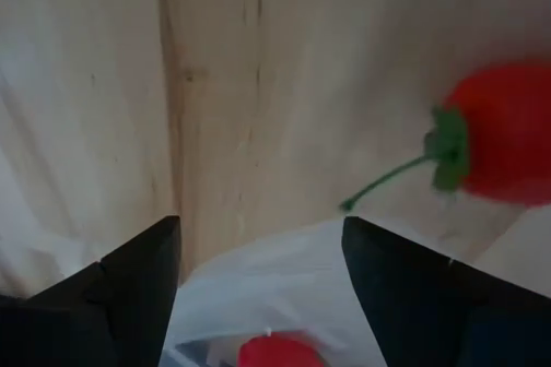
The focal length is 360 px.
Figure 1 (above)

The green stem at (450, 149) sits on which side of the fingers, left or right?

right

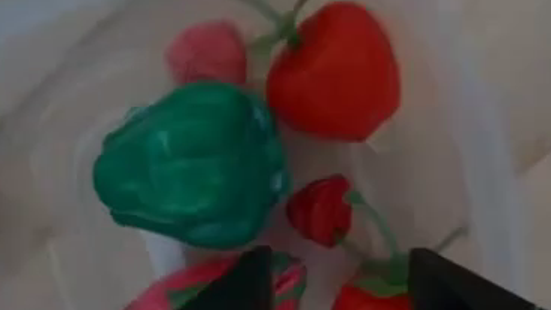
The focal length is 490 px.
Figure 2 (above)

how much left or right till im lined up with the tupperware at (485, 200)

right: 5.7 centimetres

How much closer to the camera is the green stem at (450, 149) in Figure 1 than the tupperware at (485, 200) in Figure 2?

7.5 centimetres

